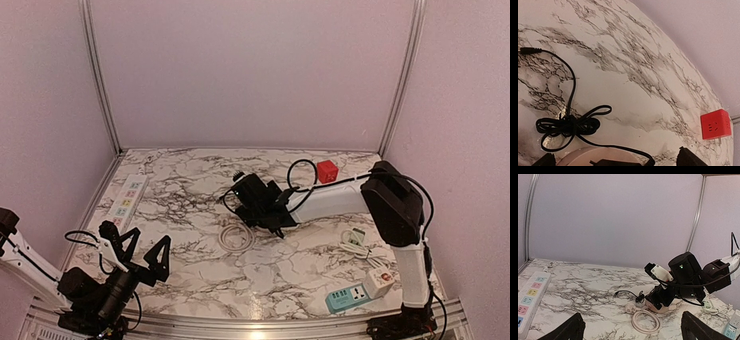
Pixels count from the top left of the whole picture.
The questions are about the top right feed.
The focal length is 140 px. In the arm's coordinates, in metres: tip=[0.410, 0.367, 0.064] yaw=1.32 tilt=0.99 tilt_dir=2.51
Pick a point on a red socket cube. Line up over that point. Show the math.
Red socket cube: at (715, 123)
Spot straight below the gripper: (591, 159)
Error right in the picture ~ 0.271 m
Error up in the picture ~ 0.046 m
Picture right, in the arm's axes = (cos(yaw), sin(yaw)) = (cos(1.32), sin(1.32)) = (0.248, 0.969)
Picture up, in the arm's axes = (-sin(yaw), cos(yaw)) = (-0.969, 0.248)
Move = error right * picture right + error up * picture up = 0.271 * (0.248, 0.969) + 0.046 * (-0.969, 0.248) = (0.023, 0.274) m
Target = tip + move = (0.410, 0.367) + (0.023, 0.274) = (0.433, 0.641) m
Distance to move = sqrt(0.023**2 + 0.274**2) = 0.275 m
Lined up already (within 0.02 m)? 0.275 >= 0.02, so no
